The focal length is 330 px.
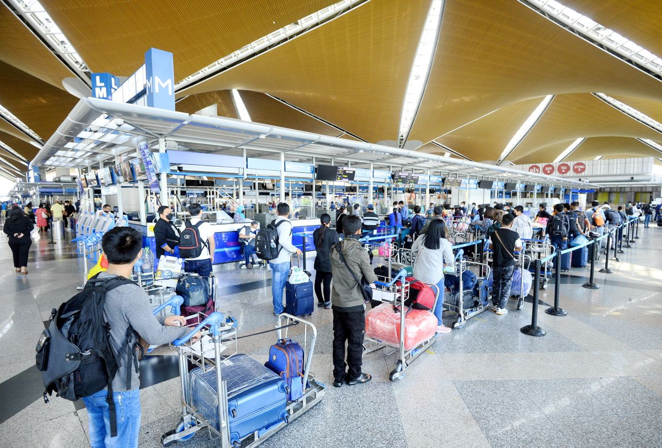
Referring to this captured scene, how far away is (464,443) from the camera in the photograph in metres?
2.58

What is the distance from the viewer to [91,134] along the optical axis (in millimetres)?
8625

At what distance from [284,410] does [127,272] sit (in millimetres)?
1601

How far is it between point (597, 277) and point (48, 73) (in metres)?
26.6

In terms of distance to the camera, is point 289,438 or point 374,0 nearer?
point 289,438

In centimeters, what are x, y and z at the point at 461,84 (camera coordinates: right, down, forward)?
(862, -920, 2209)

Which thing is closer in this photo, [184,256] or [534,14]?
[184,256]

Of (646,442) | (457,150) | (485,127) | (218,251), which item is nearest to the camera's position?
(646,442)

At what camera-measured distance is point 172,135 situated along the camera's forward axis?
820 centimetres

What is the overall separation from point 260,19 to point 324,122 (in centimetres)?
1822

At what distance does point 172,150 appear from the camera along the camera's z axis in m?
8.62

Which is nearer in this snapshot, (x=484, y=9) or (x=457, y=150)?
(x=484, y=9)

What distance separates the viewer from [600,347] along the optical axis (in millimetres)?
4266

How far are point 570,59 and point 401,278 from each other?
1937 cm

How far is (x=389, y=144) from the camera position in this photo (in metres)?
34.9

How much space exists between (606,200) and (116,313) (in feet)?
213

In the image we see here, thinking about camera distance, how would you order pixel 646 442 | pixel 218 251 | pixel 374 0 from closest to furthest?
pixel 646 442
pixel 218 251
pixel 374 0

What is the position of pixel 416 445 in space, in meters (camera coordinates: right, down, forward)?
(0.66, 1.70, 2.57)

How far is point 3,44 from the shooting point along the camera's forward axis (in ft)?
52.6

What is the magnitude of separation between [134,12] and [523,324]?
17.1 meters

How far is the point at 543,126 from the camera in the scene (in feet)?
117

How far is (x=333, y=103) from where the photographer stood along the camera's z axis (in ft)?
85.6

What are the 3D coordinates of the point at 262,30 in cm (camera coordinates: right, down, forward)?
(-327, -922, 1591)
